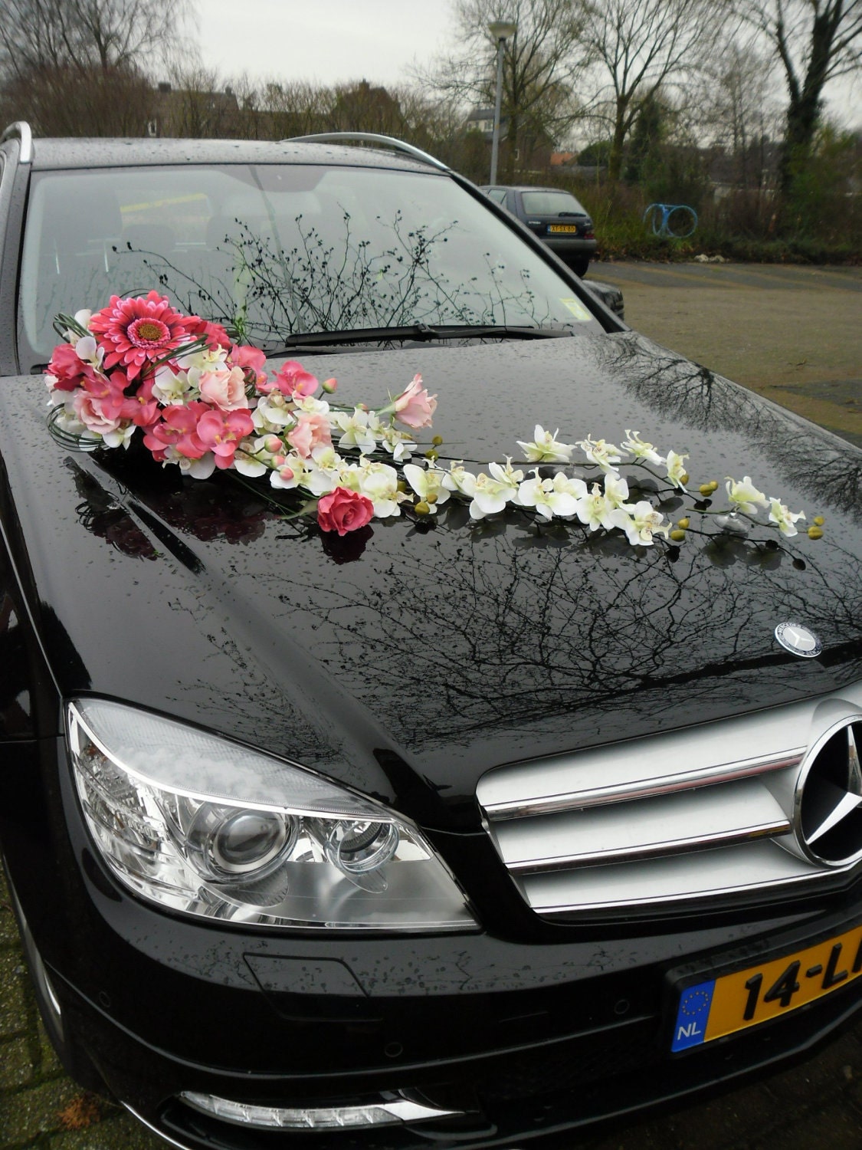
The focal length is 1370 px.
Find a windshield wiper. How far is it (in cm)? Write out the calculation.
Pixel: (418, 335)
Endpoints: (267, 351), (568, 330)
Apparent span = √((568 - 267)² + (351 - 330)²) = 302 px
True span ≈ 57.1 cm
Distance from the camera = focal length × true span / apparent span = 1370 × 57.1 / 302 = 259.0 cm
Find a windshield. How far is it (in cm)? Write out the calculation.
Pixel: (282, 252)
Endpoints: (24, 238), (571, 289)
Apparent span = √((571 - 24)² + (289 - 238)²) = 549 px
True span ≈ 105.3 cm
Distance from the camera = focal length × true span / apparent span = 1370 × 105.3 / 549 = 262.8 cm
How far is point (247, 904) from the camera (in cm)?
164.9
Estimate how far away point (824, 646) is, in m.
1.829
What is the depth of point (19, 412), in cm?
219.3
